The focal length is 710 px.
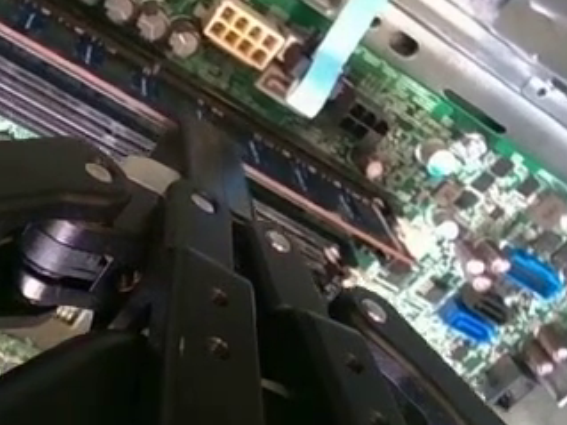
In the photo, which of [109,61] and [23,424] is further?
[109,61]

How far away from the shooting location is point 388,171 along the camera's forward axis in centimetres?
21.3

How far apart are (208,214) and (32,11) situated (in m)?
0.071

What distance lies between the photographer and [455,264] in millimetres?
236

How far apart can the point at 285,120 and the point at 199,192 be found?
0.244 ft

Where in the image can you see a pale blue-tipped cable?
(340,47)

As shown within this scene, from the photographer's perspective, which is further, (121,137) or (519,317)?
(519,317)

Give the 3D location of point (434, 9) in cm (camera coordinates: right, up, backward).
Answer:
(4.2, 5.8, -20.5)

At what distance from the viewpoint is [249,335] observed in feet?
0.293

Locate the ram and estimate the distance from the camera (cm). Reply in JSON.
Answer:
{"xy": [313, 180], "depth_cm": 18.7}

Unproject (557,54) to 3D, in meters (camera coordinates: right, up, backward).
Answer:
(0.065, 0.039, -0.180)

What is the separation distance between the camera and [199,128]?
0.154 metres

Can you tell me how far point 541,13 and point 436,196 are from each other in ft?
0.191

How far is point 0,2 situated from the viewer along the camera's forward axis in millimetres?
145

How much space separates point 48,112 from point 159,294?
0.105m

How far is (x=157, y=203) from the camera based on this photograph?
0.121 meters

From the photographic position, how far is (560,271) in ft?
0.800

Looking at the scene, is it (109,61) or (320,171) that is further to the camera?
(320,171)

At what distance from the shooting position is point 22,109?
0.177 metres
